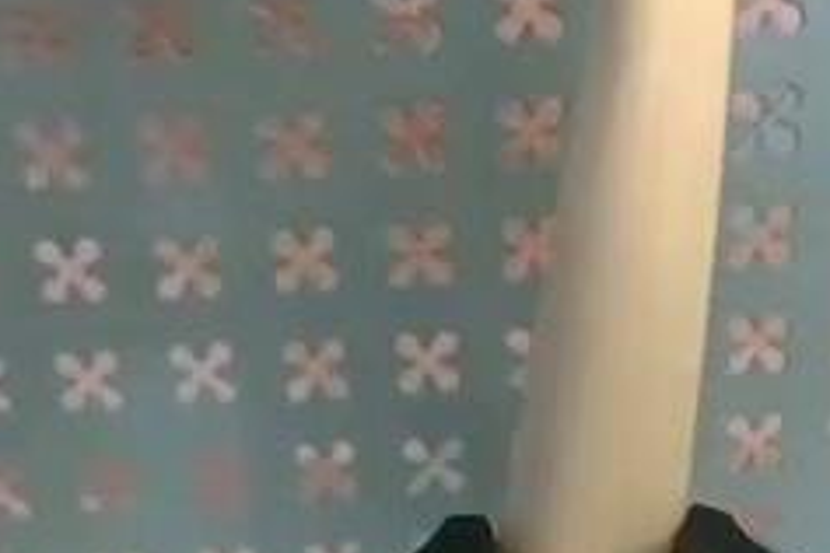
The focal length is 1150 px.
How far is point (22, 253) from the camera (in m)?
0.110
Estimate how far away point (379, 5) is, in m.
0.104
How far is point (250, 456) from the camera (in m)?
0.118
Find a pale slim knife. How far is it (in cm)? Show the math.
Position in the image: (607, 439)
Edge pixels: (535, 383), (699, 393)
Size in the image = √((699 - 535)² + (393 - 383)²) = 164 px
Real size ≈ 1.5 cm
Depth = focal length · real size / size in the image = 1150 · 1.5 / 164 = 10.5 cm
